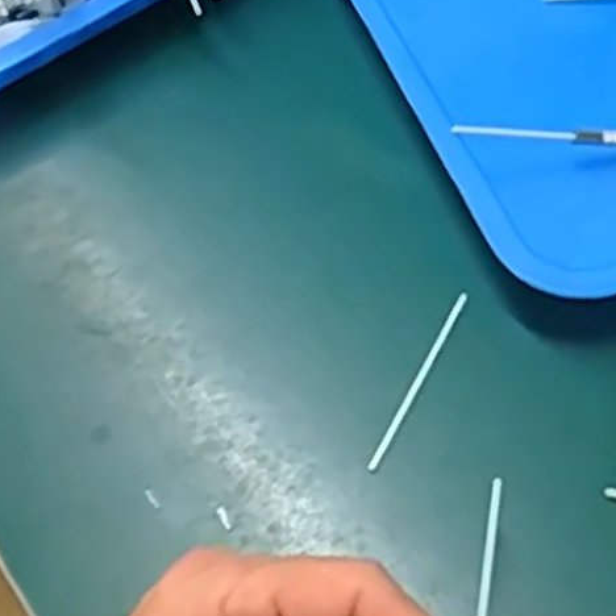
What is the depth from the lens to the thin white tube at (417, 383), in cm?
37.0
